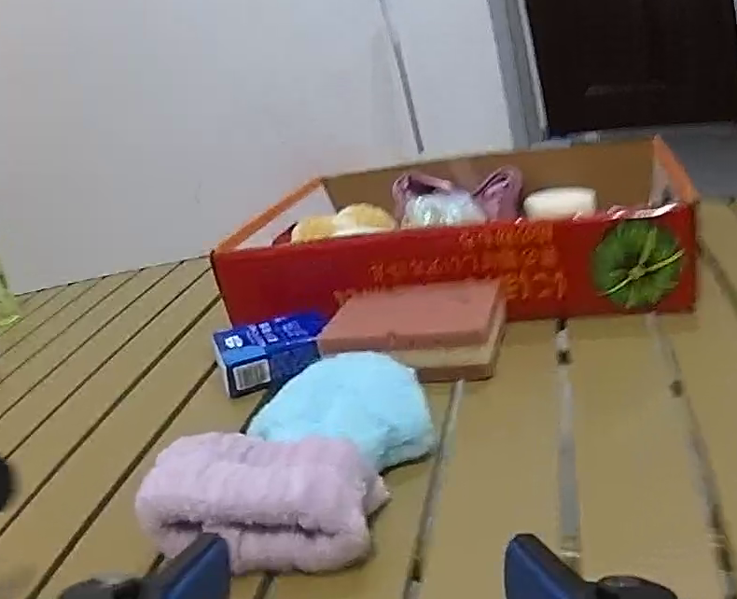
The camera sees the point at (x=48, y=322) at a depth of 28 in.
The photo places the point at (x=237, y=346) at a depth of 17 in.
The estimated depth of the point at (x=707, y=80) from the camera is 139 in.
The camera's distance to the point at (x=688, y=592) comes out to 8 in.
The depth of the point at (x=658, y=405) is 13 in.
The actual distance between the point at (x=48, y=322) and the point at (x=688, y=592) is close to 27 in.
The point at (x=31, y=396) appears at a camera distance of 20 in.
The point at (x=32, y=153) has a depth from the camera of 83 in.
